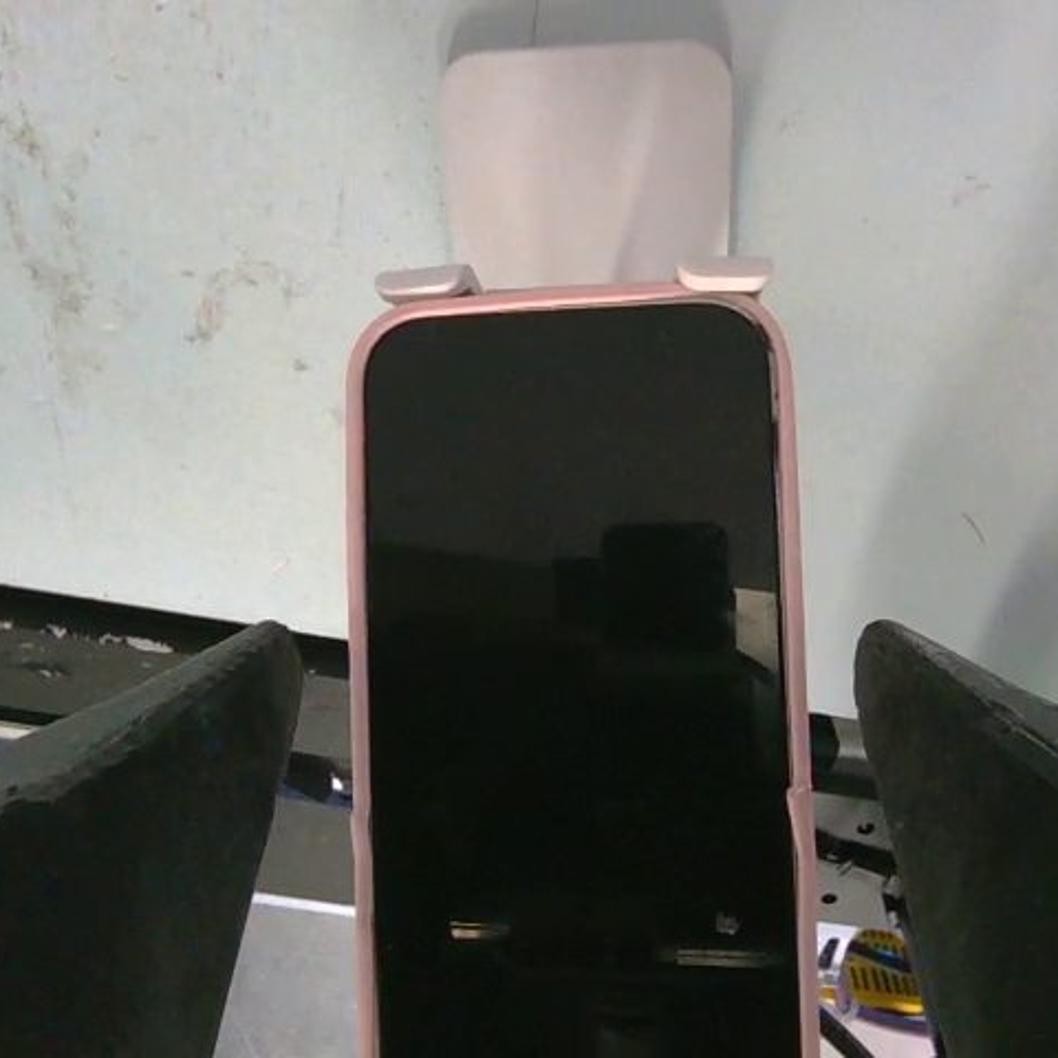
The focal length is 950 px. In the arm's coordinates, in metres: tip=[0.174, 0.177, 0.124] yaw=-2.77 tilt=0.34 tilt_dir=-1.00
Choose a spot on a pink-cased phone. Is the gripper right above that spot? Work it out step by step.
Pink-cased phone: pixel (649, 292)
Spot straight below the gripper: (575, 615)
Offset right in the image ≈ 0.011 m
Offset up in the image ≈ 0.044 m
Image right, in the arm's axes = (cos(yaw), sin(yaw)) = (cos(-2.77), sin(-2.77)) = (-0.932, -0.363)
Image up, in the arm's axes = (-sin(yaw), cos(yaw)) = (0.363, -0.932)
Move = offset right × image right + offset up × image up = 0.011 × (-0.932, -0.363) + 0.044 × (0.363, -0.932) = (0.006, -0.045) m
Target = tip + move = (0.174, 0.177) + (0.006, -0.045) = (0.180, 0.132) m
Distance to move = √(0.006² + (-0.045)²) = 0.045 m
Lined up (within 0.02 m)? 0.045 ≥ 0.02, so no
